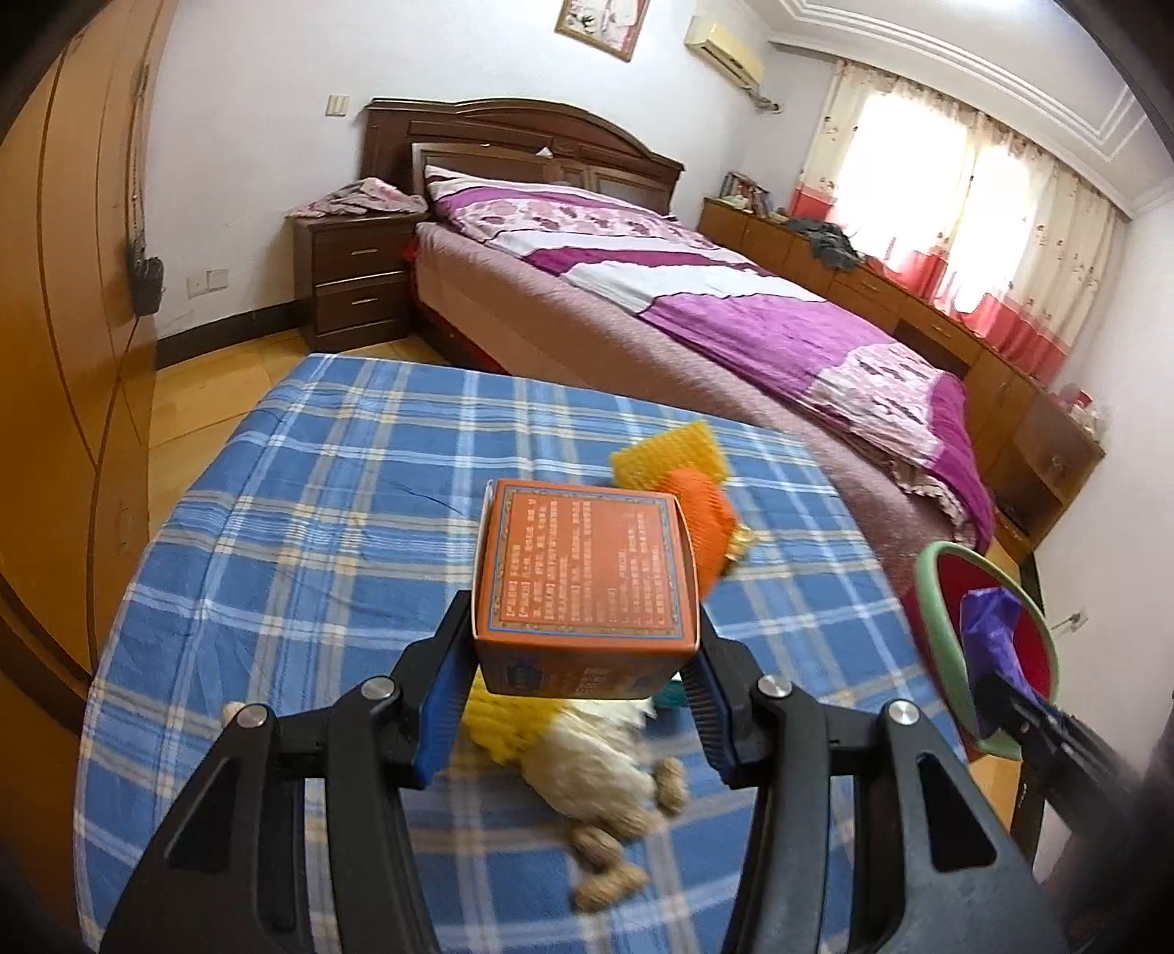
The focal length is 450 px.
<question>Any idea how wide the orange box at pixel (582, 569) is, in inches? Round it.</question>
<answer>Approximately 2 inches</answer>
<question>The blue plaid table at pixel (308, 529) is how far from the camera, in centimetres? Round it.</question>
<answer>Approximately 24 centimetres</answer>
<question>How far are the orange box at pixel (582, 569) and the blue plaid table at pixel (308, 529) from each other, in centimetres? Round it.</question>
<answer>Approximately 22 centimetres</answer>
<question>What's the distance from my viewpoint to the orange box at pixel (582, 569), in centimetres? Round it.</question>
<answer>Approximately 10 centimetres</answer>
